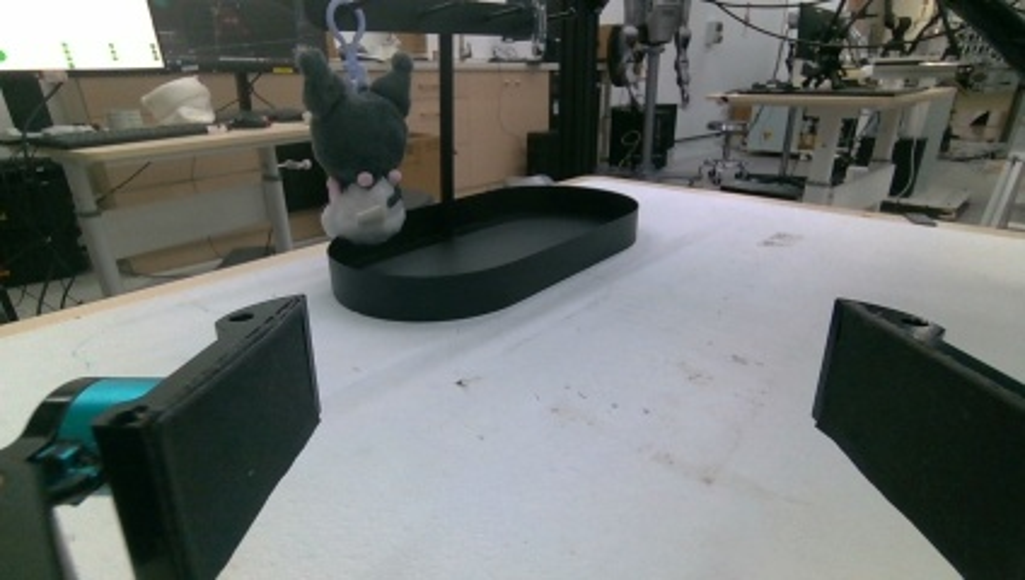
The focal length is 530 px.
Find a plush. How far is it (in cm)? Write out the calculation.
Location: (356, 114)
Edges: (346, 237), (354, 85)
Size in the image = √((354 - 346)² + (237 - 85)²) = 152 px
Physical size ≈ 10.1 cm
Depth = focal length × physical size / size in the image = 530 × 10.1 / 152 = 35.2 cm
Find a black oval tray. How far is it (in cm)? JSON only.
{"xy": [482, 247], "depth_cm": 45.5}
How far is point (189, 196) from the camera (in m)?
1.709
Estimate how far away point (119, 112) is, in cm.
144.3
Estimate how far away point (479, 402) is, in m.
0.243
